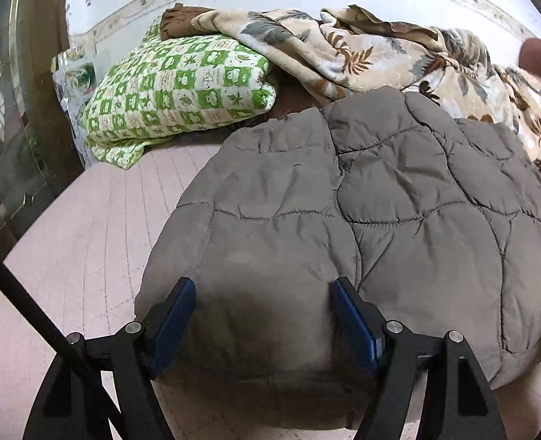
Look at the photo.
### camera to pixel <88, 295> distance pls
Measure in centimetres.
18.9 centimetres.

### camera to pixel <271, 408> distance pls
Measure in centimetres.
8.4 centimetres.

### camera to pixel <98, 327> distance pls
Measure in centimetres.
15.9 centimetres.

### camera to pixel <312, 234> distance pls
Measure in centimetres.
13.2 centimetres.

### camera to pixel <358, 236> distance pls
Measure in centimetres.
12.9 centimetres.

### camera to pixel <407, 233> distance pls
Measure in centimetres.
11.9 centimetres.

